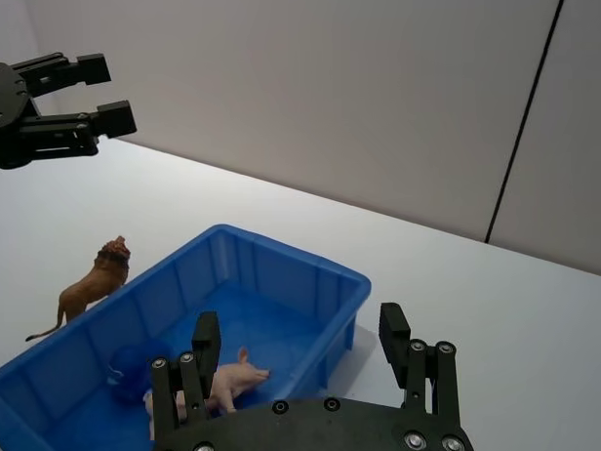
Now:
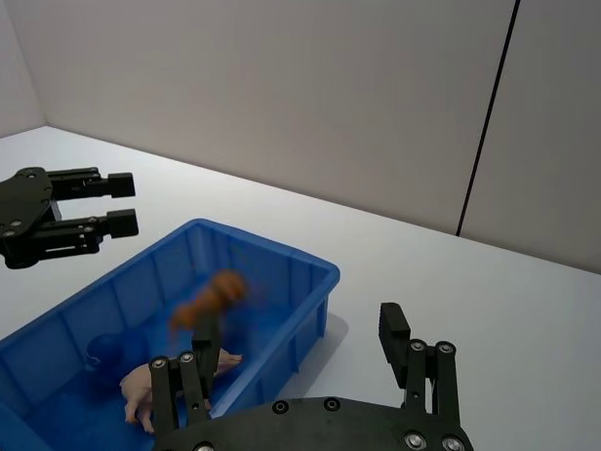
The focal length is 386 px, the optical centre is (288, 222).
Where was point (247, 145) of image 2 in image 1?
[268, 148]
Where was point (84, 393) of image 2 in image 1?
[106, 407]
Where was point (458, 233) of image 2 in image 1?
[487, 240]
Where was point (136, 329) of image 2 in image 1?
[158, 340]
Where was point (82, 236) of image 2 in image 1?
moved
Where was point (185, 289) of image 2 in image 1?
[208, 298]
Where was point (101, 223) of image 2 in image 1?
moved
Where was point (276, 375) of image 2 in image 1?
[305, 394]
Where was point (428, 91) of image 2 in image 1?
[461, 92]
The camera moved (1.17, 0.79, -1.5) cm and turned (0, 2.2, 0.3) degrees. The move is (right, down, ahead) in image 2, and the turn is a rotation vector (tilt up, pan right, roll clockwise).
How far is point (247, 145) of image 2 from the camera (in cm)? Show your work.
Same point in image 1: (268, 148)
Lens distortion: small
Corrected for the turn = (268, 148) rotated by (0, -2.2, -0.3) degrees = (253, 148)
Disparity in x = 253 - 247 = 6 px, too small to triangulate
Depth by eye ≈ 64.1 cm
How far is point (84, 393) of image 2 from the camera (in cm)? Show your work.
Same point in image 1: (106, 407)
Lens distortion: small
Corrected for the turn = (106, 407) rotated by (0, -2.2, -0.3) degrees = (89, 412)
Disparity in y = 412 - 393 = 19 px
Pixels from centre = 412 - 222 = 190 px
Depth = (focal length * move down - pixels from centre * move ahead) / disparity = (386 * 0.79 - 190 * (-1.5)) / 19 = (304.94 - (-285)) / 19 = 589.94 / 19 = 31.0 cm
